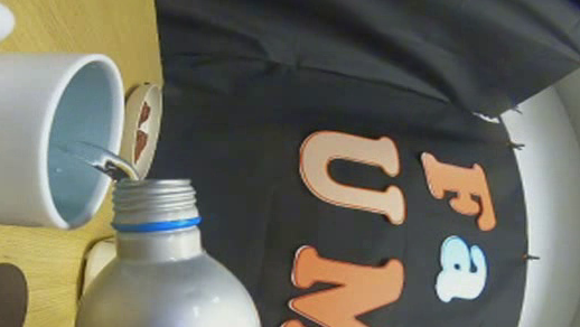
range to the black booth cloth seen at x=336, y=59 (meters)	0.967
distant one of the surface at x=127, y=11, the surface at x=230, y=299	surface at x=127, y=11
the silver bottle seen at x=167, y=307 z-depth (meters)	0.091
camera-to-surface at x=399, y=174 distance (meters)	0.955
the surface at x=56, y=274 distance from lens (meters)	0.319
distance camera to the surface at x=320, y=225 (meters)	0.850
depth at the surface at x=464, y=140 (meters)	1.069
distance the black booth cloth seen at x=336, y=59 to the silver bottle seen at x=167, y=307 (meters)	0.968
